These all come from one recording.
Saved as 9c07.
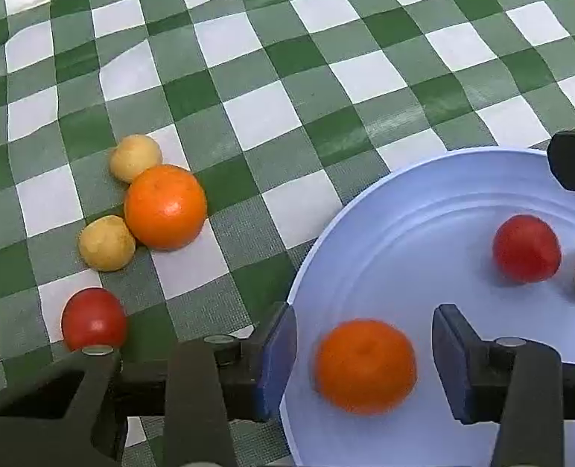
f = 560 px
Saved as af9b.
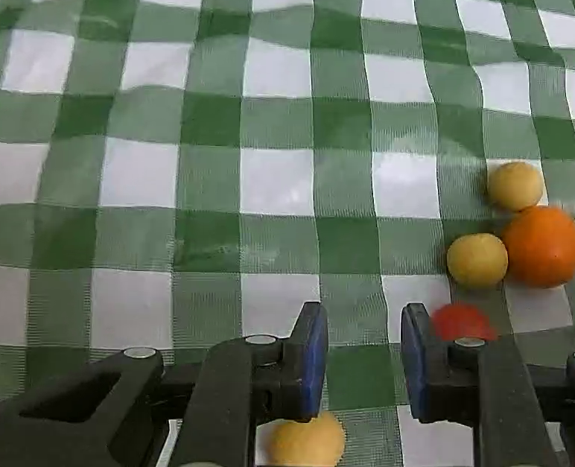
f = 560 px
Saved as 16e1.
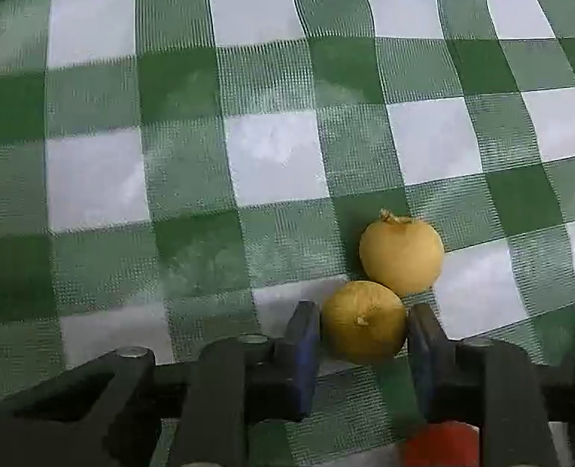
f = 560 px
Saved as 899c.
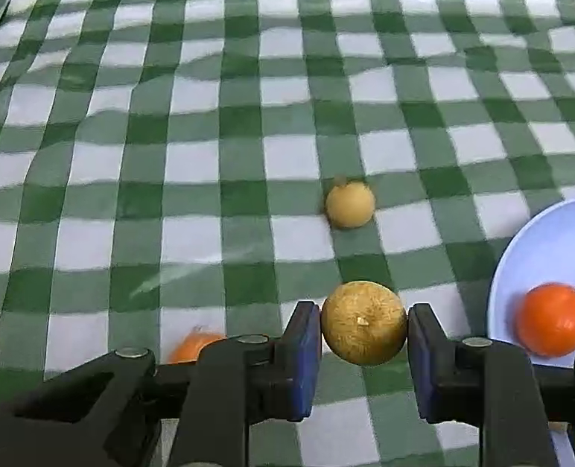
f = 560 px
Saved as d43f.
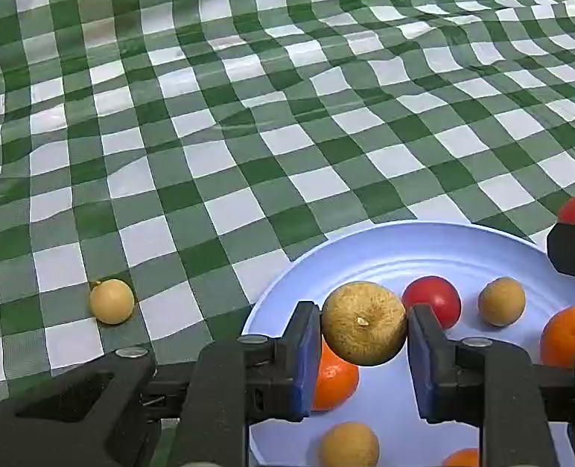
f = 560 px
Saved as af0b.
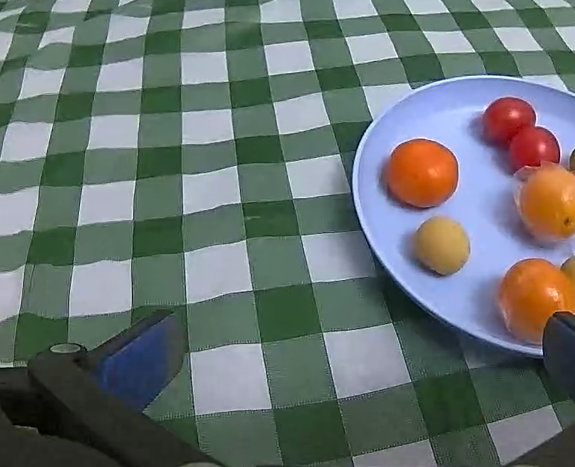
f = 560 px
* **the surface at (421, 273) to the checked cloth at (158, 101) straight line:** 8 in.
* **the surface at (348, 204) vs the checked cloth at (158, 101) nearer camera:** The surface at (348, 204).
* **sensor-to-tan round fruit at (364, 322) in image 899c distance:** 6 in.
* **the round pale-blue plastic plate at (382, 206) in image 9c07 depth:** 9 in.
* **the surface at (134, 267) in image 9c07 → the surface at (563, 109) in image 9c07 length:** 10 in.
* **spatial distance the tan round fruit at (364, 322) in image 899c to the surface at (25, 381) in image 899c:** 7 in.
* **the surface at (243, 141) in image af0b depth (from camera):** 13 in.
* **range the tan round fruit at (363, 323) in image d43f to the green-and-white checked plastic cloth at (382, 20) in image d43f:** 20 in.
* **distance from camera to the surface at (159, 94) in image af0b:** 15 in.
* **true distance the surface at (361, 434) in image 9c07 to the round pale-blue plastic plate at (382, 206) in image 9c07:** 4 in.
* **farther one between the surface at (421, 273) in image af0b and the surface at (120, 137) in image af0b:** The surface at (120, 137) in image af0b.
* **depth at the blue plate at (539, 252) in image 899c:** 11 in.
